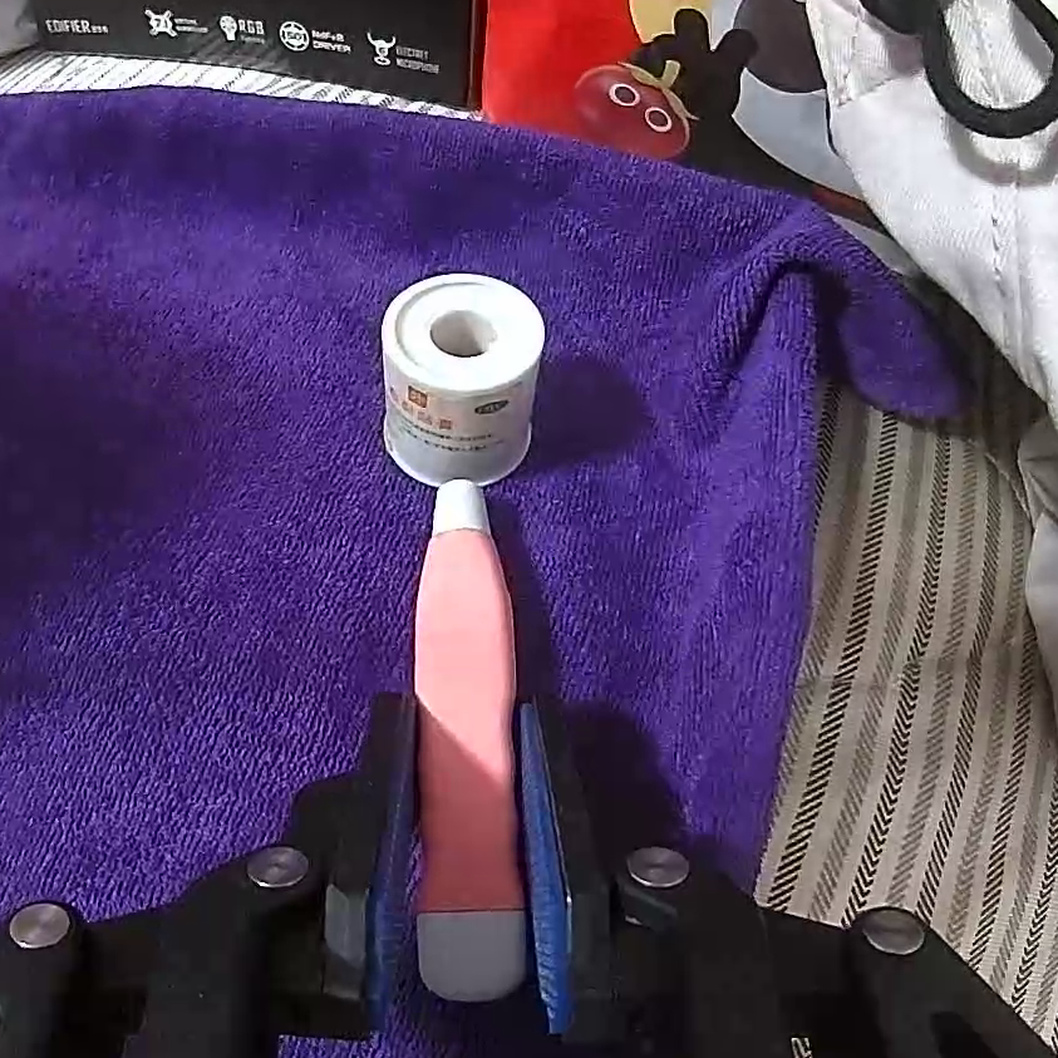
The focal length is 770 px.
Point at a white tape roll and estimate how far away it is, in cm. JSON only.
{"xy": [461, 384], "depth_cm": 12.7}
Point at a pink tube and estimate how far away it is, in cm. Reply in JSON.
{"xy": [464, 673], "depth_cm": 12.2}
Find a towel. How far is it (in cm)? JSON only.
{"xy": [75, 485], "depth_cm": 15.0}
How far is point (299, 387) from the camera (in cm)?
16.3
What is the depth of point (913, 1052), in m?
0.04
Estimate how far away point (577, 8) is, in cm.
16.6
